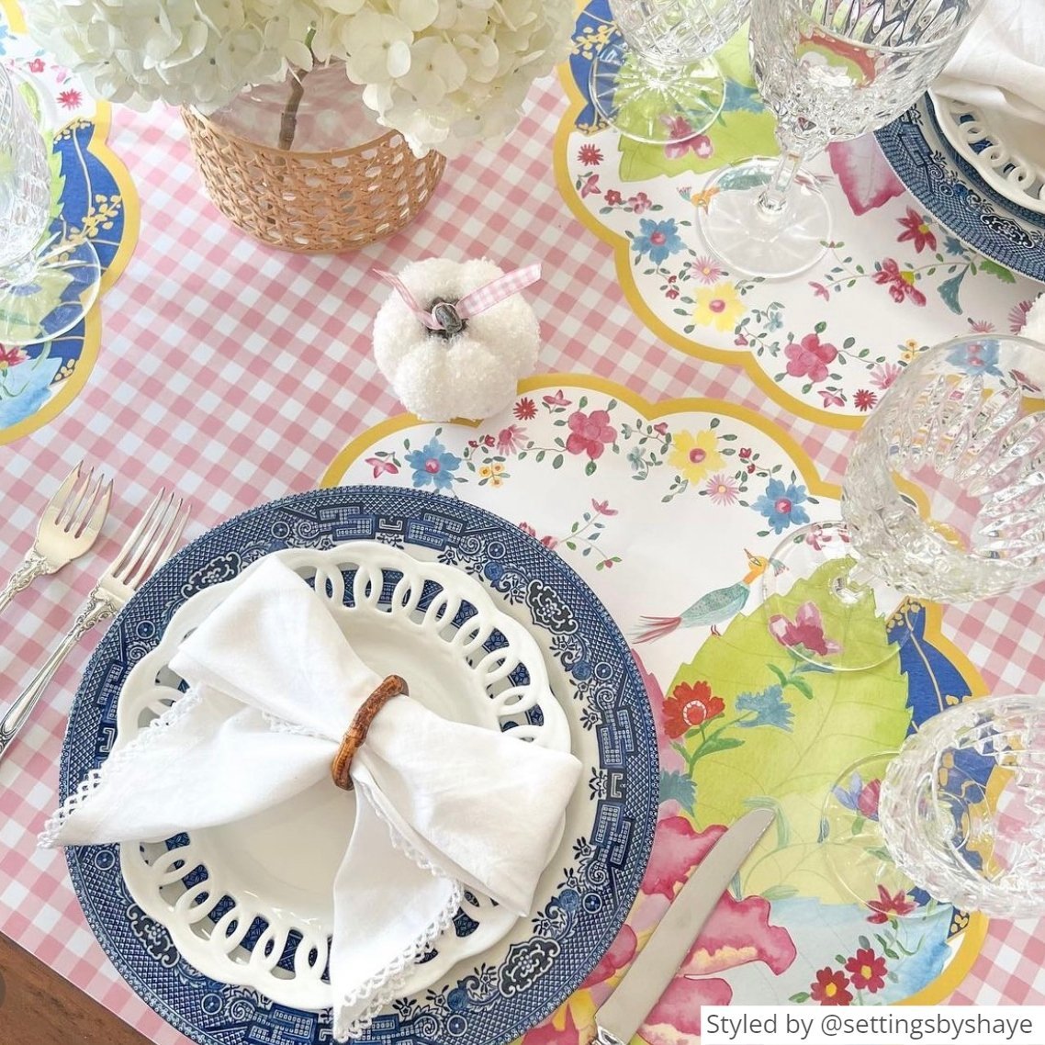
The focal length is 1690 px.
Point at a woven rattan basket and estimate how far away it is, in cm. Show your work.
Location: (313, 188)
Edge pixels: (201, 174), (426, 201)
Size in pixels = sqrt((426 - 201)^2 + (201 - 174)^2) = 227 px
Physical size: about 11.1 cm
Depth = focal length * physical size / size in pixels = 1690 * 11.1 / 227 = 82.6 cm
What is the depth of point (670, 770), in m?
0.810
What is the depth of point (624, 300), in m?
0.876
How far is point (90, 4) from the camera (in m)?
0.647
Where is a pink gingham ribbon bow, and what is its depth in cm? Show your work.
Location: (468, 302)
Edge pixels: (410, 309), (539, 277)
Size in pixels = sqrt((539 - 410)^2 + (309 - 277)^2) = 133 px
Physical size: about 6.3 cm
Depth = focal length * physical size / size in pixels = 1690 * 6.3 / 133 = 80.1 cm
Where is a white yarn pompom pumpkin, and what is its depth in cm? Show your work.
Location: (462, 354)
Edge pixels: (387, 300), (516, 384)
Size in pixels = sqrt((516 - 387)^2 + (384 - 300)^2) = 154 px
Physical size: about 7.4 cm
Depth = focal length * physical size / size in pixels = 1690 * 7.4 / 154 = 81.2 cm
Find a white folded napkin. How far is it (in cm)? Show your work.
Location: (296, 742)
Edge pixels: (174, 704), (534, 880)
Size in pixels = sqrt((534 - 174)^2 + (880 - 704)^2) = 401 px
Physical size: about 17.4 cm
Depth = focal length * physical size / size in pixels = 1690 * 17.4 / 401 = 73.3 cm
